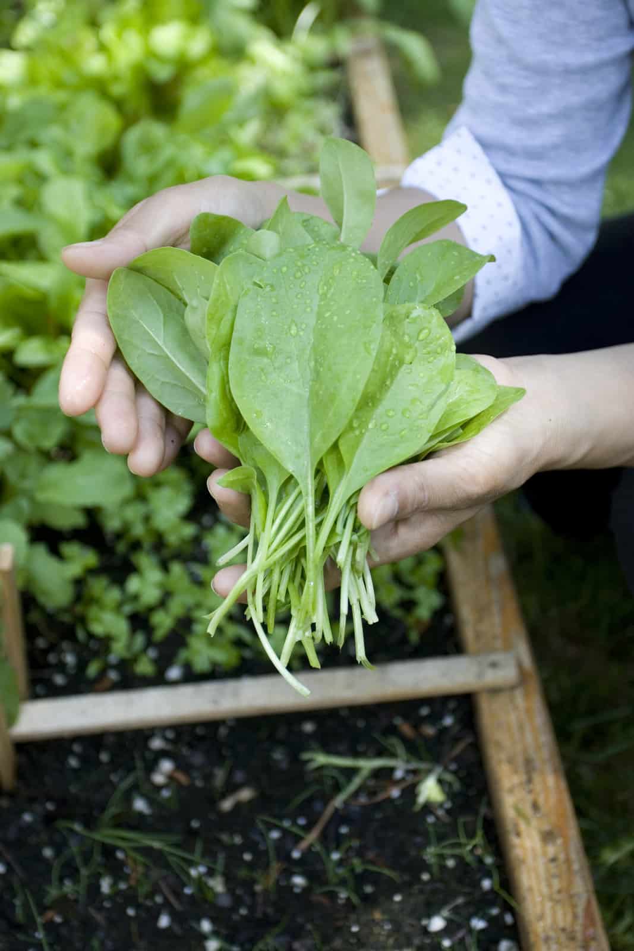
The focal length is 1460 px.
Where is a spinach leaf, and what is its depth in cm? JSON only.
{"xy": [306, 356], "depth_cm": 63.1}
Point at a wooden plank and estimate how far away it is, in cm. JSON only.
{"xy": [261, 697], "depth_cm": 85.1}
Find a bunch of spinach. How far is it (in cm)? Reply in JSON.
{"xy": [310, 378], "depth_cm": 63.1}
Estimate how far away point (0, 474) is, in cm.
92.0
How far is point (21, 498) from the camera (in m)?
0.89
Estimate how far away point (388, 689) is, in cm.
85.5
